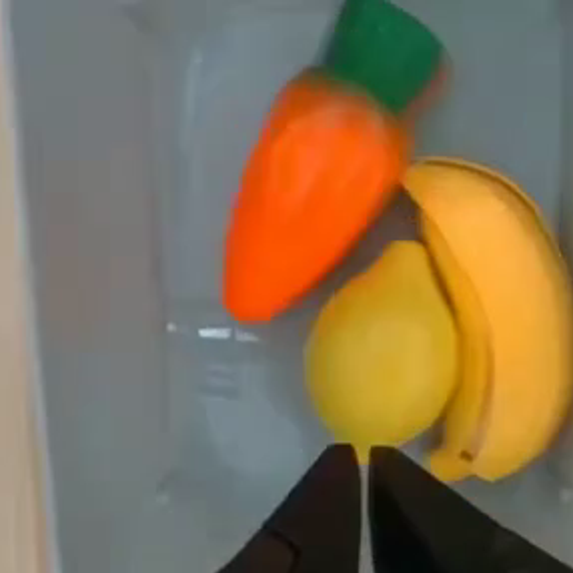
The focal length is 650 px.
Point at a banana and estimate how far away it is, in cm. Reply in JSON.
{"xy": [499, 263], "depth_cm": 16.5}
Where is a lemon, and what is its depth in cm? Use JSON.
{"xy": [385, 337], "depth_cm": 16.2}
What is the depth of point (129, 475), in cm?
21.4
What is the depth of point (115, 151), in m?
0.194
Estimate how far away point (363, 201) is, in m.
0.162
